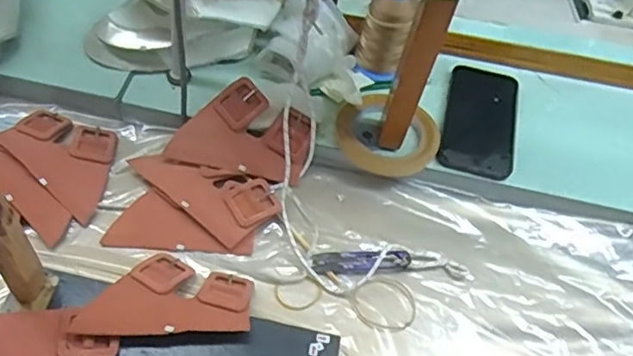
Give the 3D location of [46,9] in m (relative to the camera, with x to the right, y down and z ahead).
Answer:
(-0.339, -0.211, 0.692)

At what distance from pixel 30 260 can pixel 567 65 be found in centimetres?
65.9

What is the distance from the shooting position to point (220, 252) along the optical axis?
57.0cm

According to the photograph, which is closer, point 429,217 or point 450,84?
point 429,217

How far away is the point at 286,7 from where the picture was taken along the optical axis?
2.322 feet

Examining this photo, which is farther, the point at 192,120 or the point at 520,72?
the point at 520,72

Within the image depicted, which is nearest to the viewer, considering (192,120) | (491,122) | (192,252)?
(192,252)

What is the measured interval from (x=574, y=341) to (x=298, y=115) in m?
0.351

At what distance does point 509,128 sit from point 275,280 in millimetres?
331

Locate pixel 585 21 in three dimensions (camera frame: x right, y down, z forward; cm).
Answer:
(34.8, -20.3, 81.2)

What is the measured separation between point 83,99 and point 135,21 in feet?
0.363

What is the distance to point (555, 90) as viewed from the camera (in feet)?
2.411

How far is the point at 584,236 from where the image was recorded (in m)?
0.637

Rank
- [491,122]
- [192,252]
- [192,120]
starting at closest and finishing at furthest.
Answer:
[192,252]
[192,120]
[491,122]

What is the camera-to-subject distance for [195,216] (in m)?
0.579

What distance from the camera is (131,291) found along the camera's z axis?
496 mm

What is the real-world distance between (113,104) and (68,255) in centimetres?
19.4

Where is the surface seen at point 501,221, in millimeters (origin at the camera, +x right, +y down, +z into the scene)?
(196, 47, 638)

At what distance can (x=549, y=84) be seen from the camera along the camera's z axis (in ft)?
2.415

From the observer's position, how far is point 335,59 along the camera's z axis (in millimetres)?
669

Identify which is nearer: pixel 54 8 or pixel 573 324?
pixel 573 324

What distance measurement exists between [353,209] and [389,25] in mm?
215

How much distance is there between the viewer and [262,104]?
0.631 metres
